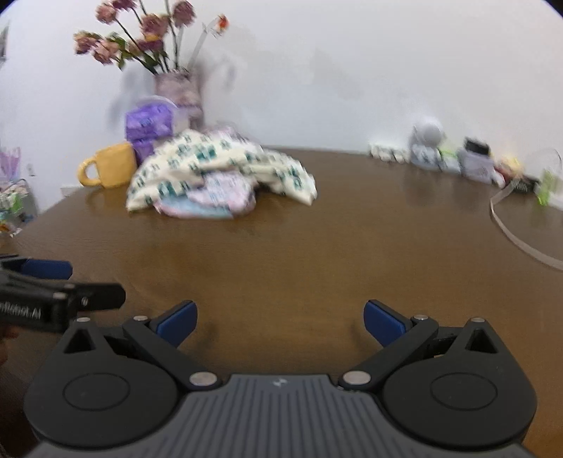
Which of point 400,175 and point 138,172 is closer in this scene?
point 138,172

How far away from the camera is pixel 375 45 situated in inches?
19.92

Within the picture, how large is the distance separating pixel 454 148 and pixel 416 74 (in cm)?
23.0

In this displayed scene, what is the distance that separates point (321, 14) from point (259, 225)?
602 millimetres

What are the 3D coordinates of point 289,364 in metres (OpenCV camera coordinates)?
(0.006, 0.084, 0.163)

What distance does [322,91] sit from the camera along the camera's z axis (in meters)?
0.606

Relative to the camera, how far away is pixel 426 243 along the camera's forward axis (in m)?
0.285

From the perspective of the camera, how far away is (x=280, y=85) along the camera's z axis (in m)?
0.619

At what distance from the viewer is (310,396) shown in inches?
1.96

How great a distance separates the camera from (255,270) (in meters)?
0.249

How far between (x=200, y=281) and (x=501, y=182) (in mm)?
737

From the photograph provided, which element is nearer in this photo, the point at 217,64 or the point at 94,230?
the point at 94,230

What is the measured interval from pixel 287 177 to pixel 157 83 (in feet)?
1.647

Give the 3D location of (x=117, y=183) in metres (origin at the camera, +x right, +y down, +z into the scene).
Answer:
(-0.351, -0.120, 0.476)

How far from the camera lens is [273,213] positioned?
1.153 feet

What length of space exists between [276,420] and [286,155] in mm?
617

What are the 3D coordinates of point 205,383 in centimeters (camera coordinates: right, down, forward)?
(-1.8, 3.4, 5.3)

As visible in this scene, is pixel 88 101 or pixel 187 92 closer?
pixel 187 92

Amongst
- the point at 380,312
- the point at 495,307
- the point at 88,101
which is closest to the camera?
the point at 380,312

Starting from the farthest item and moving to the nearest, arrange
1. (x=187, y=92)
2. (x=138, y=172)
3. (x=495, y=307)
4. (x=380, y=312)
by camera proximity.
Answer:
(x=187, y=92)
(x=138, y=172)
(x=495, y=307)
(x=380, y=312)

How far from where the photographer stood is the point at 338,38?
0.519m

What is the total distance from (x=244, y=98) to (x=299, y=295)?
63.2 cm

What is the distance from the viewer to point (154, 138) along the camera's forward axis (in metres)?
0.520
